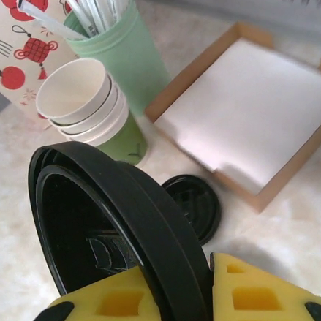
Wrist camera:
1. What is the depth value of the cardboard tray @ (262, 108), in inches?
14.7 inches
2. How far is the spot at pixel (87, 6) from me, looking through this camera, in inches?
16.7 inches
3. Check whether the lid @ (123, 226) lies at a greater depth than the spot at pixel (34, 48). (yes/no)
No
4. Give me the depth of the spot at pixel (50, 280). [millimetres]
402 millimetres
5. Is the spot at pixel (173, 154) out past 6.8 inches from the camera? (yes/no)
Yes
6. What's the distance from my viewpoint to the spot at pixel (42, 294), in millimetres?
396 millimetres
